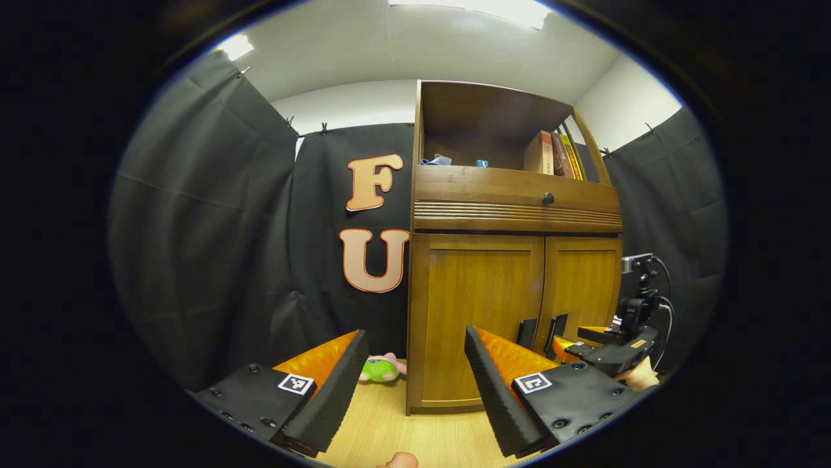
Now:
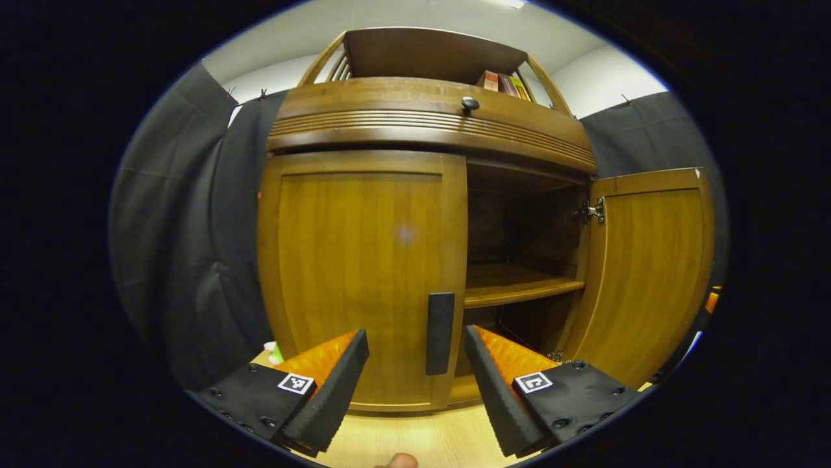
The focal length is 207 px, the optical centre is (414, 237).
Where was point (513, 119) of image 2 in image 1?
[571, 202]
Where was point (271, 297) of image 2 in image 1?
[416, 331]
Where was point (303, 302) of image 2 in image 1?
[441, 333]
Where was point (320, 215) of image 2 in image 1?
[460, 278]
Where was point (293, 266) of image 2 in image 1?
[438, 311]
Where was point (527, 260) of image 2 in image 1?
hidden
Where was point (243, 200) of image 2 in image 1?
[321, 235]
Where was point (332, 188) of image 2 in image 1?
[468, 261]
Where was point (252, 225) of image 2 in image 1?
[331, 259]
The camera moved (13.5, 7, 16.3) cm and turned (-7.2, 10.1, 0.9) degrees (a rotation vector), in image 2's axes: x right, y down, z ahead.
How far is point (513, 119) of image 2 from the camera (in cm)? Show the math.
Match in image 1: (571, 202)
Lens distortion: too large to triangulate
Depth ≈ 25.6 cm
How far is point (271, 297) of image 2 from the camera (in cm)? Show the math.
Match in image 1: (416, 331)
Lens distortion: too large to triangulate
Depth ≈ 22.3 cm
